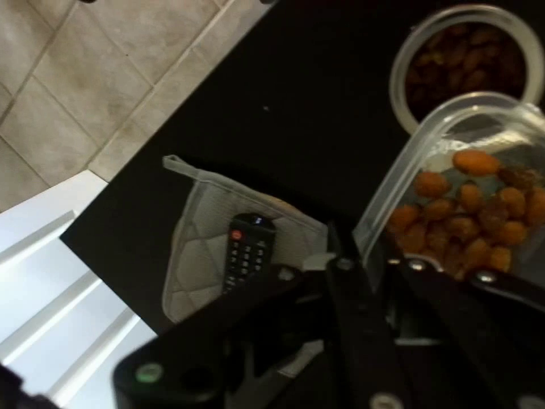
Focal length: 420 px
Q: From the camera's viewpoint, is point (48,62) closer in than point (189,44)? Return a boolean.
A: false
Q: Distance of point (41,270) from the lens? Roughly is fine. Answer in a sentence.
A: The camera is 116 cm from point (41,270).
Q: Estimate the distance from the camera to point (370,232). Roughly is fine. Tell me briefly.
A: 16 cm, roughly.
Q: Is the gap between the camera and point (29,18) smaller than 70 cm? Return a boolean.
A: false
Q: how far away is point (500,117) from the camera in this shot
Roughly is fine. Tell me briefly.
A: Estimated at 17 cm.
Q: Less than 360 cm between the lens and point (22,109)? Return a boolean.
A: true
